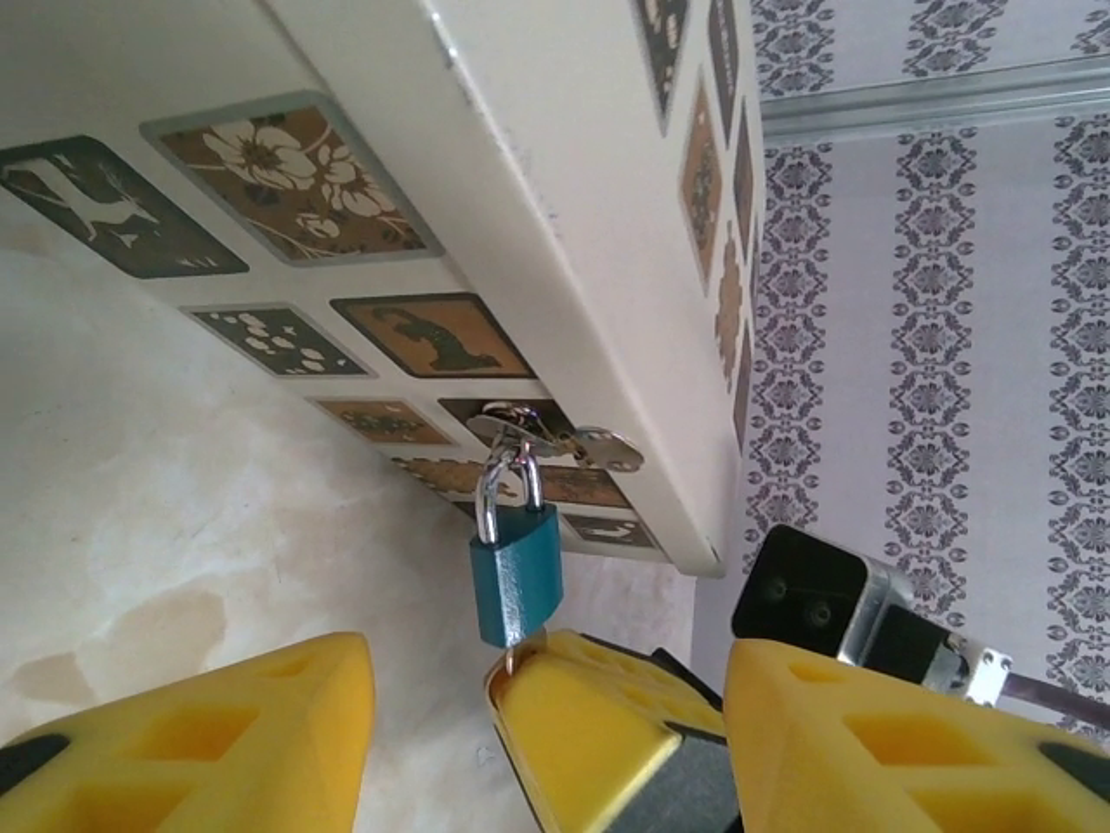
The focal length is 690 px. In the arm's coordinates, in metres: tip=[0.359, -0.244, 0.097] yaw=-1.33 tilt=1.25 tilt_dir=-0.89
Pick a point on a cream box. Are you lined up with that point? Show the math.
Cream box: pixel (574, 209)
Where the gripper would land if it went straight down: (126, 603)
Error right in the image ≈ -0.001 m
Error up in the image ≈ 0.062 m
Image right, in the arm's axes = (cos(yaw), sin(yaw)) = (cos(-1.33), sin(-1.33)) = (0.238, -0.971)
Image up, in the arm's axes = (-sin(yaw), cos(yaw)) = (0.971, 0.238)
Move = error right × image right + error up × image up = -0.001 × (0.238, -0.971) + 0.062 × (0.971, 0.238) = (0.060, 0.016) m
Goal = tip + move = (0.359, -0.244) + (0.060, 0.016) = (0.419, -0.228) m
Length of the move = √(0.060² + 0.016²) = 0.062 m
Lined up (within 0.02 m)? 0.062 ≥ 0.02, so no
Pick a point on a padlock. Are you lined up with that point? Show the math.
Padlock: pixel (515, 577)
Where the gripper would land if it went straight down: (126, 603)
Error right in the image ≈ 0.043 m
Error up in the image ≈ 0.001 m
Image right, in the arm's axes = (cos(yaw), sin(yaw)) = (cos(-1.33), sin(-1.33)) = (0.238, -0.971)
Image up, in the arm's axes = (-sin(yaw), cos(yaw)) = (0.971, 0.238)
Move = error right × image right + error up × image up = 0.043 × (0.238, -0.971) + 0.001 × (0.971, 0.238) = (0.011, -0.042) m
Goal = tip + move = (0.359, -0.244) + (0.011, -0.042) = (0.370, -0.286) m
Length of the move = √(0.011² + (-0.042)²) = 0.043 m
Lined up (within 0.02 m)? 0.043 ≥ 0.02, so no
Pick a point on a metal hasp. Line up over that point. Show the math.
Metal hasp: pixel (555, 441)
Where the gripper would land if it went straight down: (126, 603)
Error right in the image ≈ 0.050 m
Error up in the image ≈ 0.029 m
Image right, in the arm's axes = (cos(yaw), sin(yaw)) = (cos(-1.33), sin(-1.33)) = (0.238, -0.971)
Image up, in the arm's axes = (-sin(yaw), cos(yaw)) = (0.971, 0.238)
Move = error right × image right + error up × image up = 0.050 × (0.238, -0.971) + 0.029 × (0.971, 0.238) = (0.040, -0.042) m
Goal = tip + move = (0.359, -0.244) + (0.040, -0.042) = (0.399, -0.286) m
Length of the move = √(0.040² + (-0.042)²) = 0.058 m
Lined up to begin with (within 0.02 m)? 0.058 ≥ 0.02, so no
